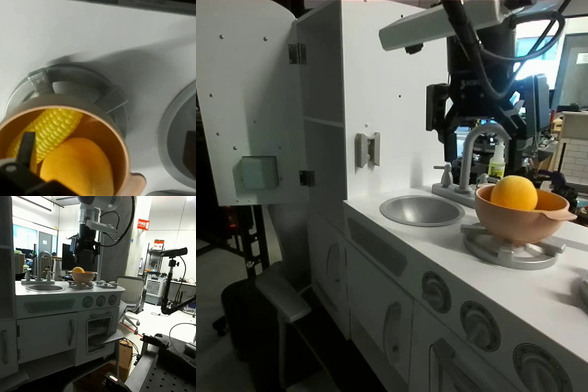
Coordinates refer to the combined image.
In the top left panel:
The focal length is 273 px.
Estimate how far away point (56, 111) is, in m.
0.225
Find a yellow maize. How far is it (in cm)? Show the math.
Location: (59, 128)
Opposite edges: (32, 121), (55, 147)
Apparent size = sqrt((55 - 32)**2 + (147 - 121)**2) = 35 px
True size ~ 3.0 cm
Depth = focal length * true size / apparent size = 273 * 3.0 / 35 = 23.4 cm
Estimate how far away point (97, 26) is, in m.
0.247
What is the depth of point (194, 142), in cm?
15.0
